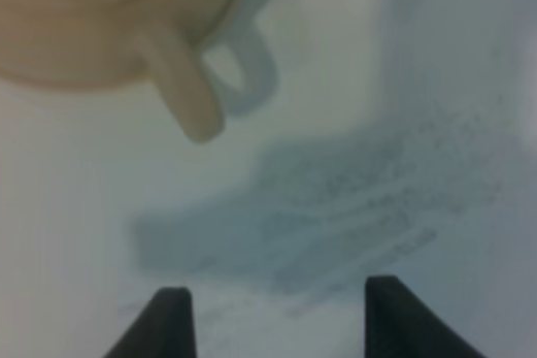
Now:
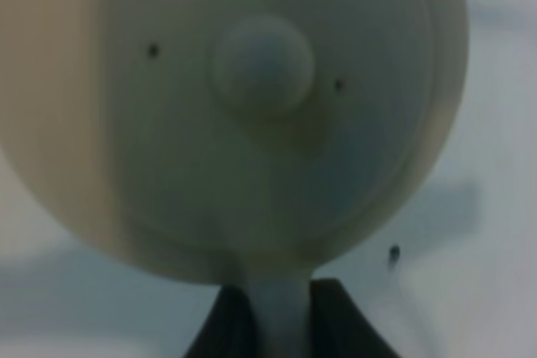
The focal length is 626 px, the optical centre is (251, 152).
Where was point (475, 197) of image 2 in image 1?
out of view
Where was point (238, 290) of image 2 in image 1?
on the gripper
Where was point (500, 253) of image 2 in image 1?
out of view
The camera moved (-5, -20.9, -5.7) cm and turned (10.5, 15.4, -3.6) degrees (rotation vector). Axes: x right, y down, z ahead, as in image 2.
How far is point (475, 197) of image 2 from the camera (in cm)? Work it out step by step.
Same point in image 1: out of view, so can't triangulate
Depth by eye ≈ 27.1 cm
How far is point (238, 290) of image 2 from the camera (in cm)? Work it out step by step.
Same point in image 1: it moves with the camera, so can't triangulate
Depth by eye ≈ 11.3 cm
